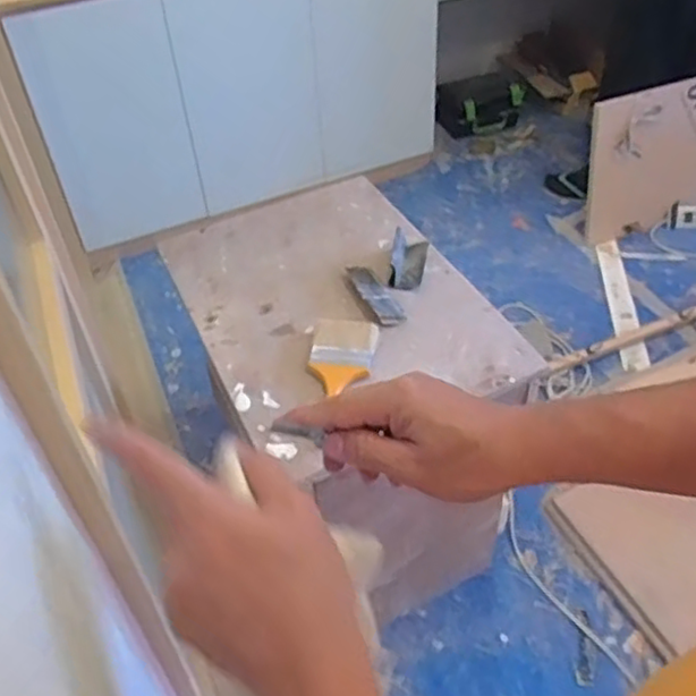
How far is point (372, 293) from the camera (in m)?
1.157
